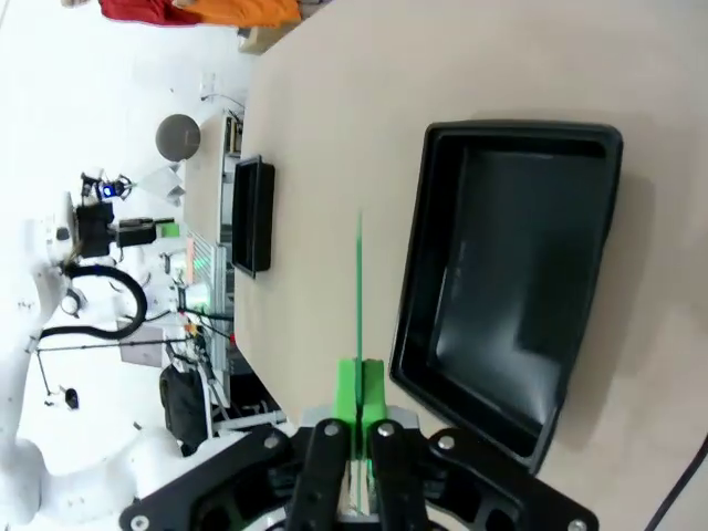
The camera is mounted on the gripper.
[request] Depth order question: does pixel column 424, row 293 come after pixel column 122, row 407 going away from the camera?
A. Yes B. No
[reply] B
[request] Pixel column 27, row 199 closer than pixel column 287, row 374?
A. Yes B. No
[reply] B
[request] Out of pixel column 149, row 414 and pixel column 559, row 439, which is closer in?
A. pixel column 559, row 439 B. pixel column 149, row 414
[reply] A
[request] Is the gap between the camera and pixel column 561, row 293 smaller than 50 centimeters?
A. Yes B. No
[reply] A
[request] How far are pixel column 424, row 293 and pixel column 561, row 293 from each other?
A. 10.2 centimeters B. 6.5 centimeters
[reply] A
